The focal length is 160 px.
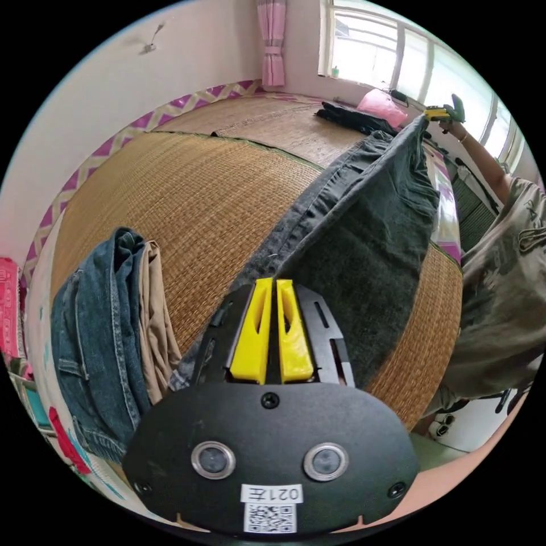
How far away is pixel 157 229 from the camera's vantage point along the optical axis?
0.296 metres

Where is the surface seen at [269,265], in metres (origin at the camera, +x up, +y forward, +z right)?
(0.020, 0.249, -0.008)

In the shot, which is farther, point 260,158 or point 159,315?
point 260,158

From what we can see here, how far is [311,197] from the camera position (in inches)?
12.07

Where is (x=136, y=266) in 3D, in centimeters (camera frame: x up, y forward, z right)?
(2.0, 21.6, -24.2)

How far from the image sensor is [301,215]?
0.931ft

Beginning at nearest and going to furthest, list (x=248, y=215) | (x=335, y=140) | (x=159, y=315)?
1. (x=159, y=315)
2. (x=248, y=215)
3. (x=335, y=140)

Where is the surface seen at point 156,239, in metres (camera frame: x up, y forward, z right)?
(0.083, 0.287, -0.261)

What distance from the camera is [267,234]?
28.3cm

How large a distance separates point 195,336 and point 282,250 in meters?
0.195

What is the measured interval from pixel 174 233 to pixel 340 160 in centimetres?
50.1

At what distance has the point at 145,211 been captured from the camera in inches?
12.81

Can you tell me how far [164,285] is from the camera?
0.249 meters

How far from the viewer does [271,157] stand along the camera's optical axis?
38.7cm

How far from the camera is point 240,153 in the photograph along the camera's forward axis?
402 millimetres

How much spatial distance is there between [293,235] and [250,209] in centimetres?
11.2

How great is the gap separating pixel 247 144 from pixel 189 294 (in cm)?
51.6

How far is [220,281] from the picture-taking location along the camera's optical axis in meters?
0.252

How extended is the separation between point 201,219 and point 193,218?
21 millimetres

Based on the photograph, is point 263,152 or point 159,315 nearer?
point 159,315

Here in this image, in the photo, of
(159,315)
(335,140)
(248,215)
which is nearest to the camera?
(159,315)

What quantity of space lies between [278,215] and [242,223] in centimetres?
7.2

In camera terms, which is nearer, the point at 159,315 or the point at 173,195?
the point at 159,315
